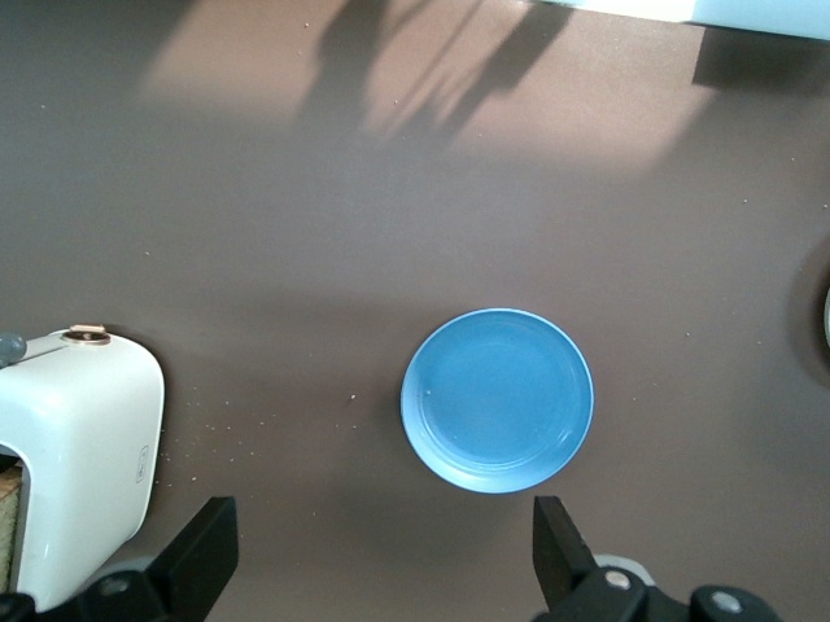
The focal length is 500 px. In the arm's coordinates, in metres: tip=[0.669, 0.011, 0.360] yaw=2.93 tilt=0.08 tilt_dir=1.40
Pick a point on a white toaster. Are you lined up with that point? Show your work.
White toaster: at (82, 398)
Spot straight below the gripper: (408, 315)
Offset right in the image ≈ -0.260 m
Offset up in the image ≈ -0.038 m
Image right, in the arm's axes = (cos(yaw), sin(yaw)) = (cos(2.93), sin(2.93)) = (-0.978, 0.210)
Image up, in the arm's axes = (-sin(yaw), cos(yaw)) = (-0.210, -0.978)
Move = offset right × image right + offset up × image up = -0.260 × (-0.978, 0.210) + (-0.038) × (-0.210, -0.978) = (0.262, -0.017) m
Target = tip + move = (0.669, 0.011) + (0.262, -0.017) = (0.931, -0.006) m
Distance to move = √(0.262² + (-0.017)²) = 0.263 m
Lined up (within 0.02 m)? 0.263 ≥ 0.02, so no
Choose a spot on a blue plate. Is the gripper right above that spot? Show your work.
Blue plate: at (497, 395)
Spot straight below the gripper: (408, 315)
Offset right in the image ≈ 0.092 m
Offset up in the image ≈ -0.087 m
Image right, in the arm's axes = (cos(yaw), sin(yaw)) = (cos(2.93), sin(2.93)) = (-0.978, 0.210)
Image up, in the arm's axes = (-sin(yaw), cos(yaw)) = (-0.210, -0.978)
Move = offset right × image right + offset up × image up = 0.092 × (-0.978, 0.210) + (-0.087) × (-0.210, -0.978) = (-0.072, 0.104) m
Target = tip + move = (0.669, 0.011) + (-0.072, 0.104) = (0.597, 0.115) m
Distance to move = √((-0.072)² + 0.104²) = 0.126 m
Lined up (within 0.02 m)? 0.126 ≥ 0.02, so no
